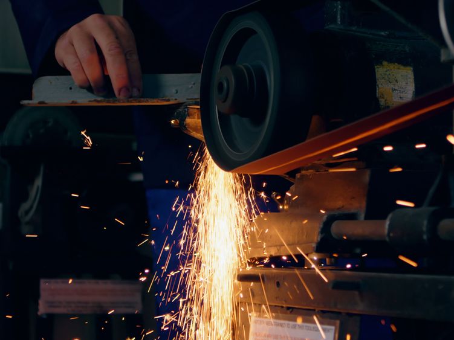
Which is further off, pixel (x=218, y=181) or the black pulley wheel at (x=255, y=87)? pixel (x=218, y=181)
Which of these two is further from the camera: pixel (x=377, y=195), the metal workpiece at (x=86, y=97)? metal workpiece at (x=86, y=97)
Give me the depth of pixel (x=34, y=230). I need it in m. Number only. 2.04
